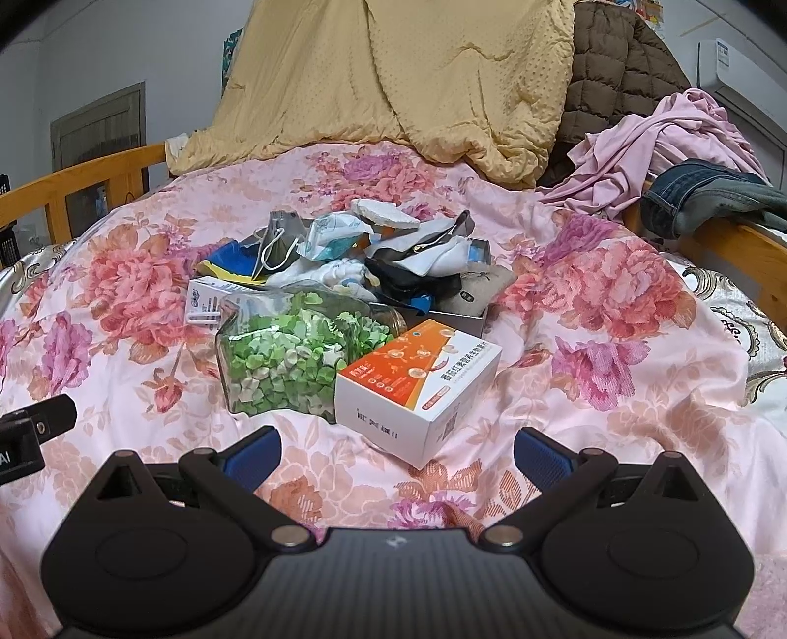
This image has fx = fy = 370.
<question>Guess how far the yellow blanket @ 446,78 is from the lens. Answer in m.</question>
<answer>0.89 metres</answer>
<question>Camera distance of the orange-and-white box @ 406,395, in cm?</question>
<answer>23 centimetres</answer>
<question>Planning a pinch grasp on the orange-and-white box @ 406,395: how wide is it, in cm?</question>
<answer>8 centimetres</answer>
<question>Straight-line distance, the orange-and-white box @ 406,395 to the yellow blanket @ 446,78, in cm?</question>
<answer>107 centimetres</answer>
